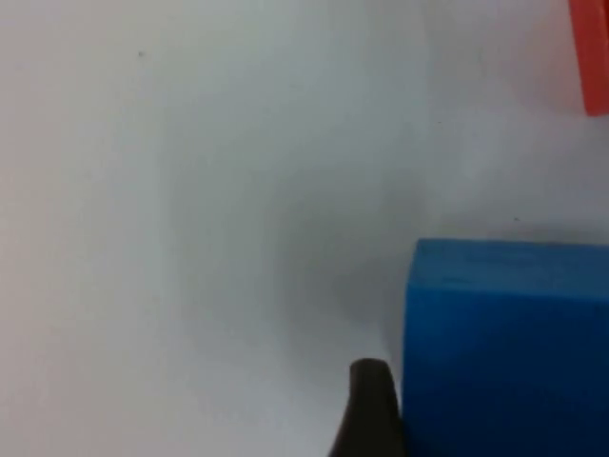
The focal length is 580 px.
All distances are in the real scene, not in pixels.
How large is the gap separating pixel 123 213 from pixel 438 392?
11.5 centimetres

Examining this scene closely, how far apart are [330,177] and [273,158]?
0.057 feet

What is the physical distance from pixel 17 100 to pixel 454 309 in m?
0.152

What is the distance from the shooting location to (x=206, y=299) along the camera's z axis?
177 mm

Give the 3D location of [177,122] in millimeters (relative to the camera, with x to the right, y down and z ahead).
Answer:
(-37, -36, 171)

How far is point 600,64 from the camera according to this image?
0.401 ft

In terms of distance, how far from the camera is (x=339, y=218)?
0.163m

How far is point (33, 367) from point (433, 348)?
5.77 inches

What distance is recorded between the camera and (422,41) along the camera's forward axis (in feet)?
0.496

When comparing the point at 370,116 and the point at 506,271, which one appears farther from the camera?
the point at 370,116

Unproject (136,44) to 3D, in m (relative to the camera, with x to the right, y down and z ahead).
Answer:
(-0.049, -0.059, 0.171)

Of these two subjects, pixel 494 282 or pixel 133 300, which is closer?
pixel 494 282

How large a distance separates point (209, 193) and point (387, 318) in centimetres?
6.3

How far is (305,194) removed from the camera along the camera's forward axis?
0.165 meters

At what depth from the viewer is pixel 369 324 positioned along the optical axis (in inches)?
6.52

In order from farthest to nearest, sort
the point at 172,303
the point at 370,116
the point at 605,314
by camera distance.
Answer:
1. the point at 172,303
2. the point at 370,116
3. the point at 605,314

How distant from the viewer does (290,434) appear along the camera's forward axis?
0.578ft

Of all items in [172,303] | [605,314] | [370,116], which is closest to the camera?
[605,314]

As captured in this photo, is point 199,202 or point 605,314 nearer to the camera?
point 605,314

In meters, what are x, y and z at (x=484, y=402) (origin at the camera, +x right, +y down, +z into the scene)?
(0.032, 0.028, 0.104)

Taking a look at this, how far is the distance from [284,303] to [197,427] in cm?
5.0

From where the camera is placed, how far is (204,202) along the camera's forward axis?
0.567ft

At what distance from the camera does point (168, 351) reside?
7.19 inches
